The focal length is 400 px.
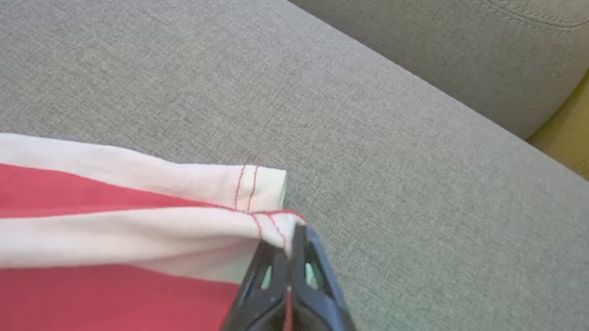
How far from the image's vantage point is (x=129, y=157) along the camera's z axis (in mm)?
157

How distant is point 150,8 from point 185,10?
0.018 metres

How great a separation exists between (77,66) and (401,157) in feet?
0.525

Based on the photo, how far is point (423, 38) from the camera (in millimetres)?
341

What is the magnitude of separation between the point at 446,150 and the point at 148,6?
17.4cm

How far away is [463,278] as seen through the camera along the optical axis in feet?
0.559

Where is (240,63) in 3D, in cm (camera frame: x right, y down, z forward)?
(-2.8, -5.2, 20.8)

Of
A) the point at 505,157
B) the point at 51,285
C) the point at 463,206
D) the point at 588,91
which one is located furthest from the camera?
the point at 588,91

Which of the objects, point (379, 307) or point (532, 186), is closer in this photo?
point (379, 307)

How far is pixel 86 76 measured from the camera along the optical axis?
184mm

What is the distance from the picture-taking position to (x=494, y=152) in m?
0.218

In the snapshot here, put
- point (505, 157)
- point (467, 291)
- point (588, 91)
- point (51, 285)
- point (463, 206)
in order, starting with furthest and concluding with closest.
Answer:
point (588, 91), point (505, 157), point (463, 206), point (467, 291), point (51, 285)

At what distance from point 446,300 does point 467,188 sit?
6.1 centimetres

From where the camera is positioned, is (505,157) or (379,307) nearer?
(379,307)

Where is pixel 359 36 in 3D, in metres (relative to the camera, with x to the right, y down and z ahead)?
(0.056, -0.111, 0.358)

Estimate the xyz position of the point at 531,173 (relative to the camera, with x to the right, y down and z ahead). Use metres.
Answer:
(0.128, 0.004, 0.216)

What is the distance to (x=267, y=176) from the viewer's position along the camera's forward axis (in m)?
0.163

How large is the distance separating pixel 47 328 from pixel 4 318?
0.60 inches

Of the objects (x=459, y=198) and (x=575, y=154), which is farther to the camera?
(x=575, y=154)

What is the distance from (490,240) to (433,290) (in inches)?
1.66

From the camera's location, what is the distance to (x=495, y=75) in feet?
1.115

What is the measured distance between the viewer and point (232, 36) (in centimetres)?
21.8

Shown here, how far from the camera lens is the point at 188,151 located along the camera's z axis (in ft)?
0.571
